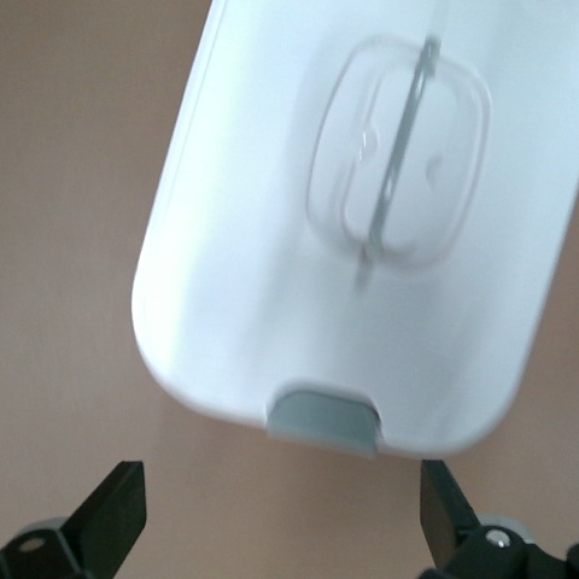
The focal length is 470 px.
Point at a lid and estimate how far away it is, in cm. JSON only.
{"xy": [369, 186], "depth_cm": 26.4}
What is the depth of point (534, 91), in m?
0.279
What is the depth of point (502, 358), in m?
0.293
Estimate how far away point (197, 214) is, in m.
0.245
